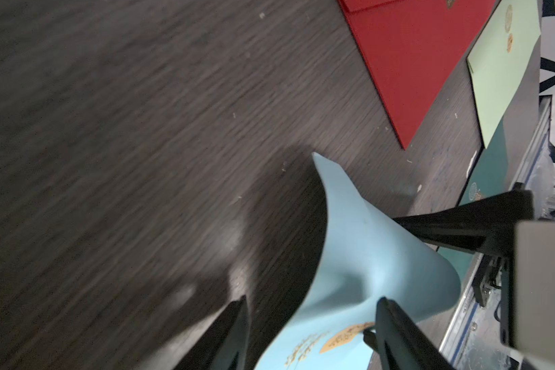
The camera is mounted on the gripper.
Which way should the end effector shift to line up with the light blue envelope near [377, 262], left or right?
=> Right.
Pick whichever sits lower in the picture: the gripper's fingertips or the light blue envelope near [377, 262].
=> The gripper's fingertips.
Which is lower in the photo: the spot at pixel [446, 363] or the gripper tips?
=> The spot at pixel [446, 363].
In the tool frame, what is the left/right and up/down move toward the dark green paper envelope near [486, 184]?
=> Right: 9.0 in; down: 1.6 in.
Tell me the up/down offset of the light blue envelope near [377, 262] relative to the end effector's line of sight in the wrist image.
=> Up: 0.7 in.
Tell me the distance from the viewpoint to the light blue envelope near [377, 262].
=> About 3.7 in.
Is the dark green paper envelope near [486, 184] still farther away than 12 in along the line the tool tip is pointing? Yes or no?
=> No.
